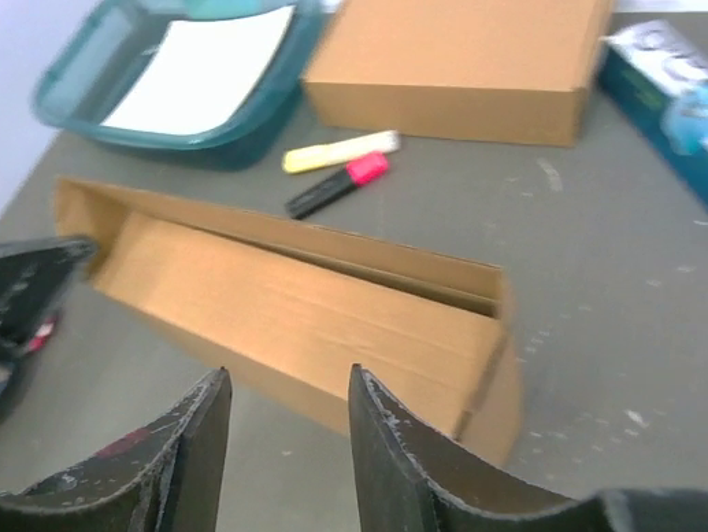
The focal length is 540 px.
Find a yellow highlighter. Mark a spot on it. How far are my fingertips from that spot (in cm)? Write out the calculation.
Where the fingertips would meet: at (289, 379), depth ~ 14.9 cm
Yellow highlighter: at (317, 156), depth ~ 55.4 cm
Forward = object depth - fingertip depth = 55.4 - 14.9 = 40.5 cm
Right of the fingertips ~ 1.9 cm
Down from the fingertips ~ -17.4 cm
Total distance = sqrt(forward**2 + right**2 + down**2) = sqrt(40.5**2 + 1.9**2 + (-17.4)**2) = 44.1 cm
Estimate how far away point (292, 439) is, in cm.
44.6
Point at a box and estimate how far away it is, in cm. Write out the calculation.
Position in the image: (453, 55)
Edge pixels: (314, 58), (595, 58)
Size in pixels = 595 - 314 = 281 px
True size ~ 26.0 cm
Distance from the camera = focal length * true size / size in pixels = 540 * 26.0 / 281 = 50.0 cm
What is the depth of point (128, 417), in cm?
51.3
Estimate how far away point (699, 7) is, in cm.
49.9
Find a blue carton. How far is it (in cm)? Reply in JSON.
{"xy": [678, 99], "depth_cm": 41.3}
